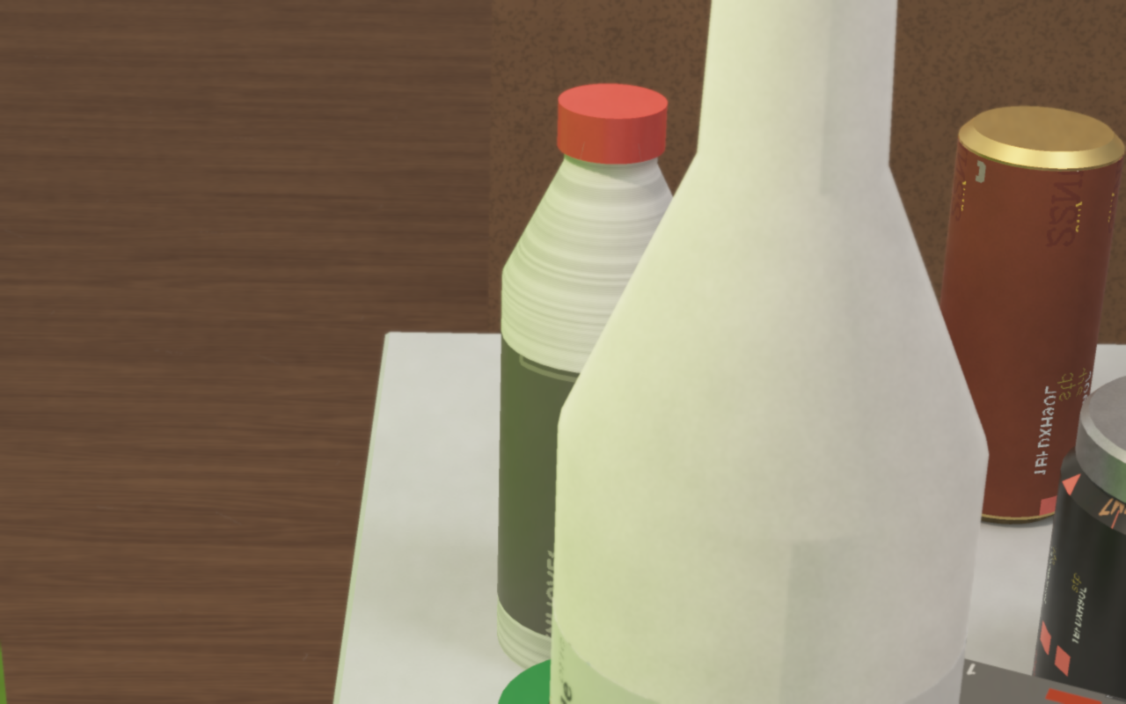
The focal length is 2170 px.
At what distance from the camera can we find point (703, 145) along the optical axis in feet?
1.175

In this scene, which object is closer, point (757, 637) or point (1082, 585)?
point (757, 637)

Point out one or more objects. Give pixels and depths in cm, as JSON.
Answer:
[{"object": "can", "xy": [1028, 289], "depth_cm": 69.6}]

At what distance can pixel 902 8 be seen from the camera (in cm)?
212.1

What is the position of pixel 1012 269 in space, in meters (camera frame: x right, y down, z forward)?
(0.144, -0.026, 0.695)

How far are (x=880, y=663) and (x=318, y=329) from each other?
2.183 m

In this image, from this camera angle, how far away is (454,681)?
0.642m

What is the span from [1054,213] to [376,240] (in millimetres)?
2127

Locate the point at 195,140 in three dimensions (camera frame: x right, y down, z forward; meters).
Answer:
(-0.526, -0.303, 3.099)

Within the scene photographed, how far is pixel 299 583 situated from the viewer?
2007 millimetres

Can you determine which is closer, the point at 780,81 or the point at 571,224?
the point at 780,81

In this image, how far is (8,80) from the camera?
3.323 meters

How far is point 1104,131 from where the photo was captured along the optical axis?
2.295 feet

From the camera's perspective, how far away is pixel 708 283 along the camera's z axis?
1.160ft

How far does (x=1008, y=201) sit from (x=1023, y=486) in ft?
0.334

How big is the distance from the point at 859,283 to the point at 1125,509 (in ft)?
0.818

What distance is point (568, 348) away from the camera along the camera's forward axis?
596 mm

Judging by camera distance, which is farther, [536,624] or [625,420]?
[536,624]
